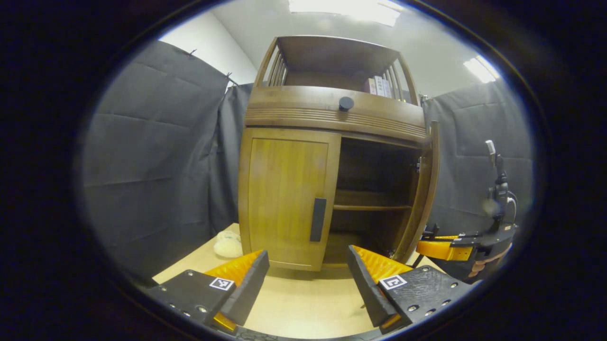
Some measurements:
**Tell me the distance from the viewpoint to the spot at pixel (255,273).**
3.8 in.

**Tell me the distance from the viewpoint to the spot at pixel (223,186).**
39.3 in.

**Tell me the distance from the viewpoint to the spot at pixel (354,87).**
25.1 in.

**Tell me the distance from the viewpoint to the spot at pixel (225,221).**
40.2 in.

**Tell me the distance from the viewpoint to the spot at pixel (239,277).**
3.2 in.

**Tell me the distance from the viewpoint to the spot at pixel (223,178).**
39.2 in.

